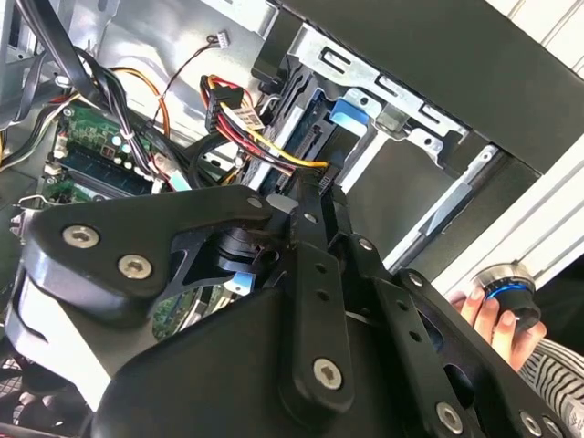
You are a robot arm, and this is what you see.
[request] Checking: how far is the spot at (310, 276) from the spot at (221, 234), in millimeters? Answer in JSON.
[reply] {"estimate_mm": 34}
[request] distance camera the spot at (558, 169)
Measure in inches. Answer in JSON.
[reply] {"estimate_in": 13.7}
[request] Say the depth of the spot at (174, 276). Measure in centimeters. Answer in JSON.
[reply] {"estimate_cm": 9.3}
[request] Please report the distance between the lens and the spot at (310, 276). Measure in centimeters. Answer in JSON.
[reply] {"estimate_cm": 8.5}
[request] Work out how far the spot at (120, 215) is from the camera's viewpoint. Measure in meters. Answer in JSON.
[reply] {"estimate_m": 0.079}
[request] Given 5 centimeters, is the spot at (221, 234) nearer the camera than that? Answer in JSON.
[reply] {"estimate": false}
